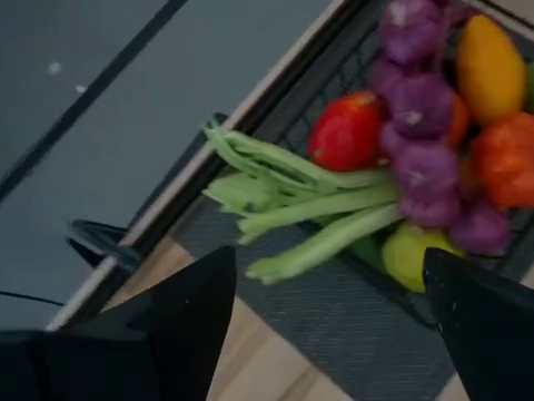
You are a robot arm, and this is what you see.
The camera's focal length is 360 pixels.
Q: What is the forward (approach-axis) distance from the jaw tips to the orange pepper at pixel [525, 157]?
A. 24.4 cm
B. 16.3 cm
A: B. 16.3 cm
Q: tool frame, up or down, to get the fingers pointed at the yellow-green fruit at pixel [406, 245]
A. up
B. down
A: B. down
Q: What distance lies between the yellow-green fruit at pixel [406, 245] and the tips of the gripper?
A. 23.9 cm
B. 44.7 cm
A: A. 23.9 cm
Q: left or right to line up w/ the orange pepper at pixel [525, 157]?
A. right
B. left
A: A. right
